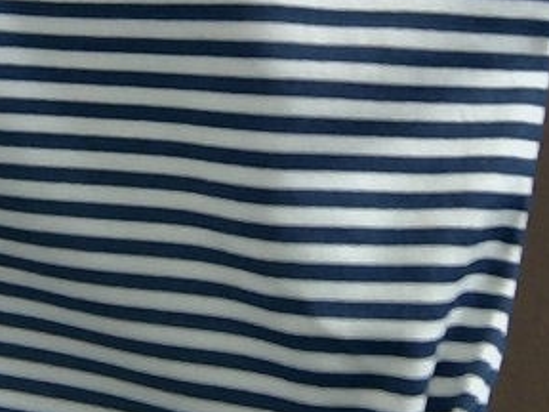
Input: Would you say the point at x=124, y=155 lies more than 0.077 metres from where the camera is?
Output: yep
Input: Would you say the point at x=94, y=269 lies more than 0.08 metres from where the camera is?
Output: yep
Input: Would you say the point at x=488, y=252 lies more than 0.4 metres from where the camera is?
Output: nope
Input: Would you say the point at x=29, y=88 lies more than 0.3 metres from where the camera is?
Output: nope
Input: Would you say the point at x=473, y=250 lies more than 0.08 metres from where the camera is?
Output: yep
Input: Would you say the point at x=71, y=325 lies more than 0.4 metres from where the camera is?
Output: nope
